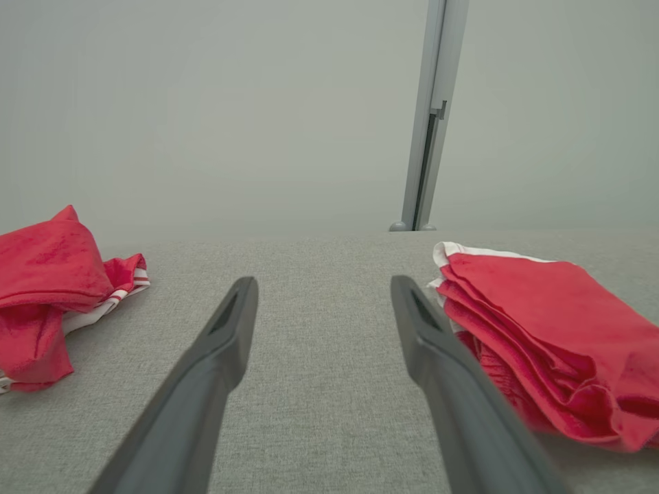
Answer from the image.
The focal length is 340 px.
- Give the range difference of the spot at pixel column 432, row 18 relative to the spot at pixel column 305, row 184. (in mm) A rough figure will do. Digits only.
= -134
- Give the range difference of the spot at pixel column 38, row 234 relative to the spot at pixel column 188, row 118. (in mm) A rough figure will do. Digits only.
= -401
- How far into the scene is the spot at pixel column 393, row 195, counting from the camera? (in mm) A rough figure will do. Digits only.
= 761
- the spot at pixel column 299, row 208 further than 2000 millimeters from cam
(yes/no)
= no
